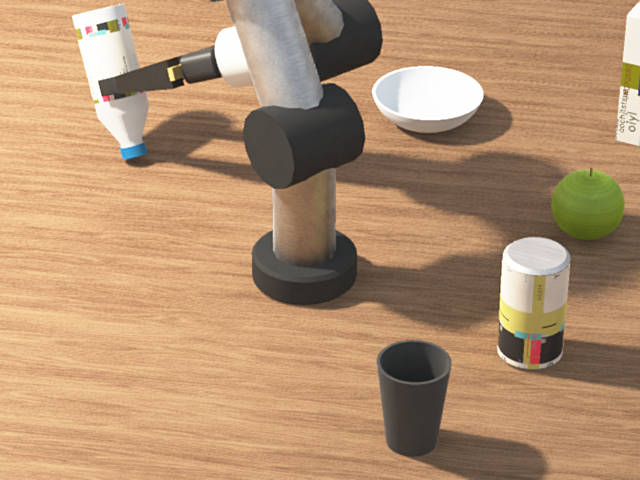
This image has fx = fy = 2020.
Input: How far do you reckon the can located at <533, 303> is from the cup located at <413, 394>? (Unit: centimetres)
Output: approx 19 centimeters
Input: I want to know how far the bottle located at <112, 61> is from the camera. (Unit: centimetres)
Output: It's about 232 centimeters away.
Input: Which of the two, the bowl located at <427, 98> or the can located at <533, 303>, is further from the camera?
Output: The bowl is further.
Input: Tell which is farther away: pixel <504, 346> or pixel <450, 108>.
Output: Probably pixel <450, 108>.
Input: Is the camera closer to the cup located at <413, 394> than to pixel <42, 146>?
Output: yes
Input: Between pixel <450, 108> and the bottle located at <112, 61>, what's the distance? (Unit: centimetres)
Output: Roughly 43 centimeters.
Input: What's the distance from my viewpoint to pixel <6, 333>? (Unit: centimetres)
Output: 208 centimeters, roughly.
